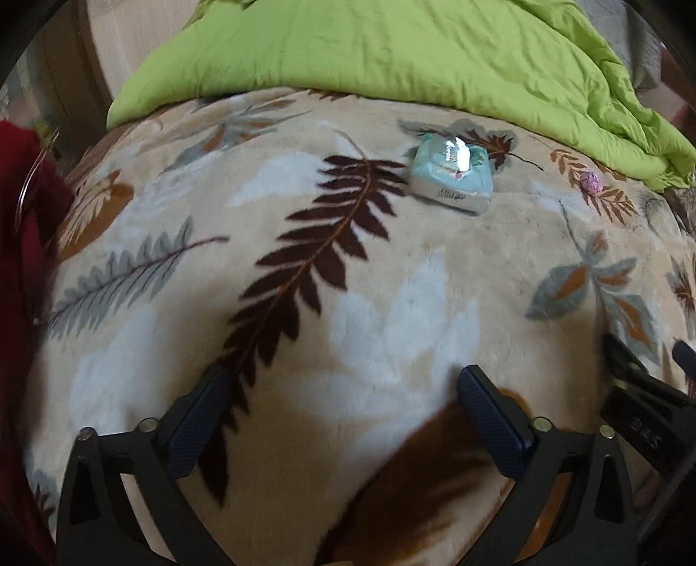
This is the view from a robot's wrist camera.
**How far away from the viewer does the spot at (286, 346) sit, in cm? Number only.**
11.0

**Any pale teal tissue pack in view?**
yes

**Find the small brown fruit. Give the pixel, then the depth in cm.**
no small brown fruit in this image

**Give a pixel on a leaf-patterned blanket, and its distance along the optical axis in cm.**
(391, 283), 13.0 cm

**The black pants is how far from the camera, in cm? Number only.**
black pants not visible

